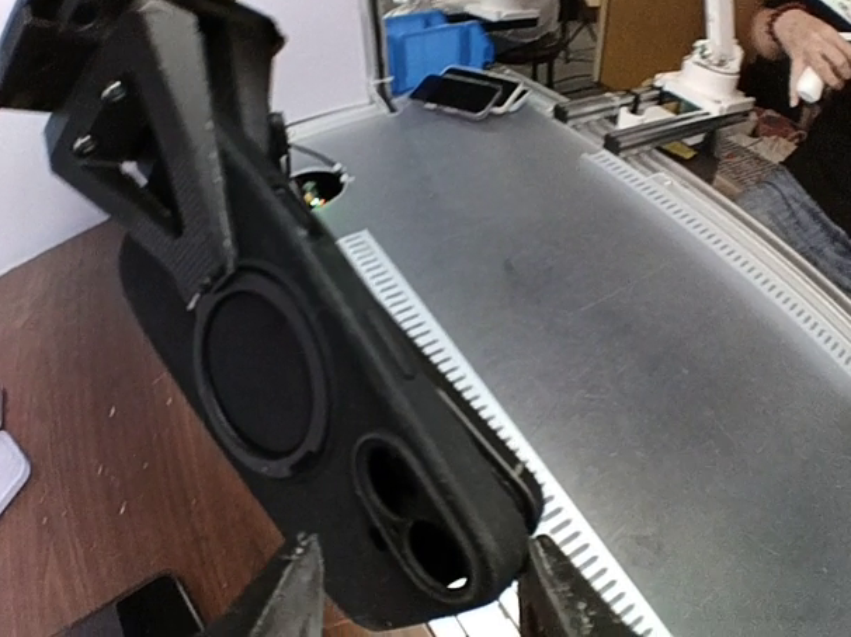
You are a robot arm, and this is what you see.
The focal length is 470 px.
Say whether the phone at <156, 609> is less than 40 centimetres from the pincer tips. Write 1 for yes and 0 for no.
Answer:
1
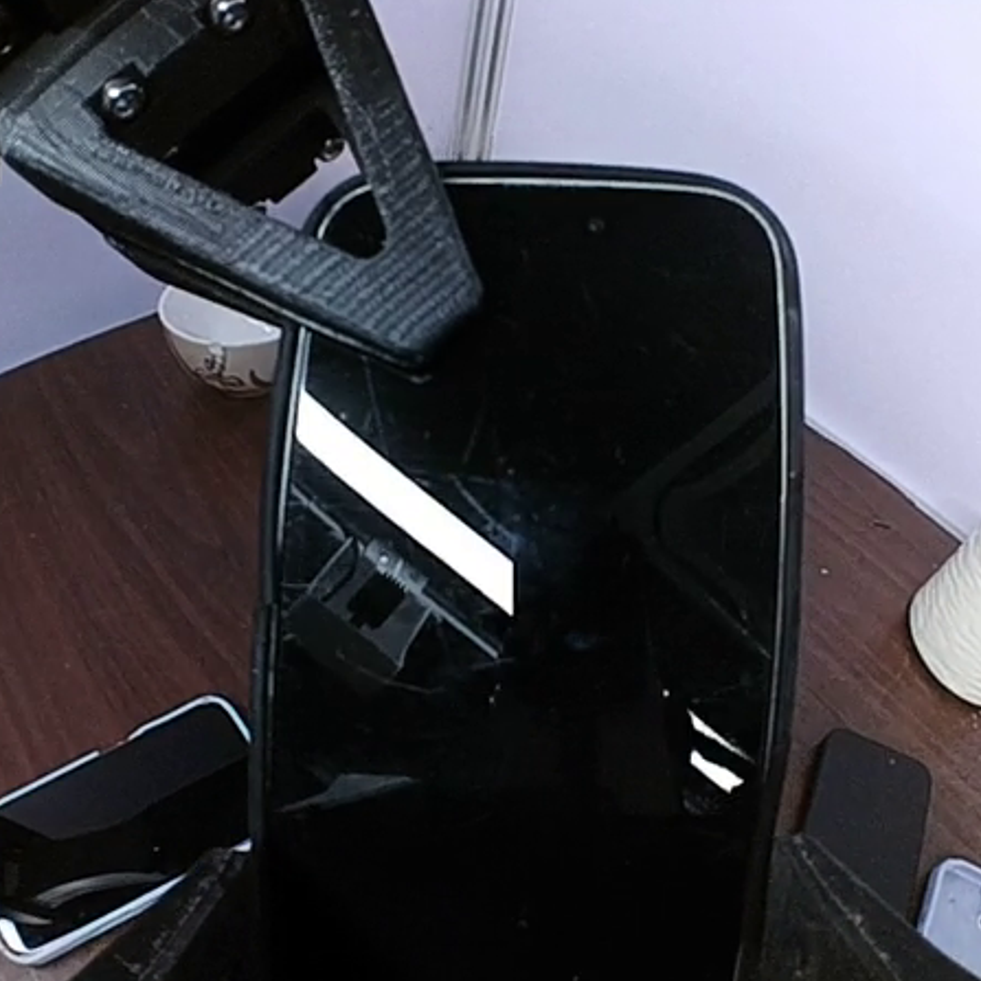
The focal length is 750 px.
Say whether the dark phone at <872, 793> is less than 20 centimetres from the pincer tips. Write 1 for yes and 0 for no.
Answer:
0
